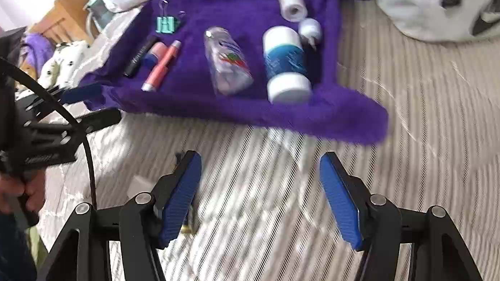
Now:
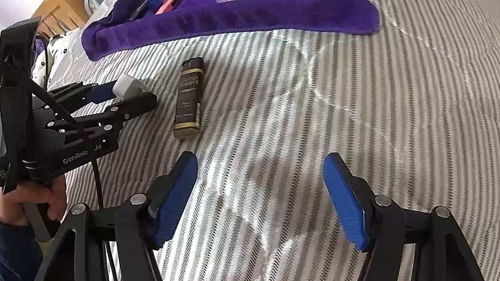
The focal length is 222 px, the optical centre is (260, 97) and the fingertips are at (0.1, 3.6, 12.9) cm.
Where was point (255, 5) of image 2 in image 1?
[250, 111]
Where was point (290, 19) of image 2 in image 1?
[289, 127]
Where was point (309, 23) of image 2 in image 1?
[309, 131]
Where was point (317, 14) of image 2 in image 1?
[317, 126]
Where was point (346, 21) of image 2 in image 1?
[350, 130]
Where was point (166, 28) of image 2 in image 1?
[158, 107]
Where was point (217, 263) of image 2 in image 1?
out of view
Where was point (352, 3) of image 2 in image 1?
[360, 114]
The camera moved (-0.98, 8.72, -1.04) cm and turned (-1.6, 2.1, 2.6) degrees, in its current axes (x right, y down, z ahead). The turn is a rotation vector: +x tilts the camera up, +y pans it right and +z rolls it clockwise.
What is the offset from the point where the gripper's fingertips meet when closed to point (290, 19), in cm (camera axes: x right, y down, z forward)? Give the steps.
In image 1: (289, 127)
Lens distortion: small
Without the rotation = (289, 127) rotated by (1.6, -2.1, -2.6) degrees = (282, 119)
Shift in y = 119 - 19 = 100 px
Pixels from centre = 119 - 97 = 22 px
Depth = (focal length × move down - pixels from centre × move ahead) / shift = (222 × 8.72 - 22 × (-1.04)) / 100 = (1935.84 - (-22.88)) / 100 = 1958.72 / 100 = 19.6 cm
Right of the camera ≈ 2.8 cm
Down from the camera ≈ -7.3 cm
Offset = (right, down, depth) - fingertips = (2.8, -7.3, 19.6) - (0.1, 3.6, 12.9) = (2.7, -10.9, 6.7) cm
If I closed now, would that point be between the fingertips? no
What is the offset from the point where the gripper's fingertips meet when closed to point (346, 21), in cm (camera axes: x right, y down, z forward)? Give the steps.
In image 1: (350, 130)
Lens distortion: too large to triangulate
Depth ≈ 17.7 cm
Right of the camera ≈ 7.6 cm
Down from the camera ≈ -6.8 cm
Offset = (right, down, depth) - fingertips = (7.6, -6.8, 17.7) - (0.1, 3.6, 12.9) = (7.5, -10.4, 4.8) cm
If I closed now, would that point be between the fingertips? no
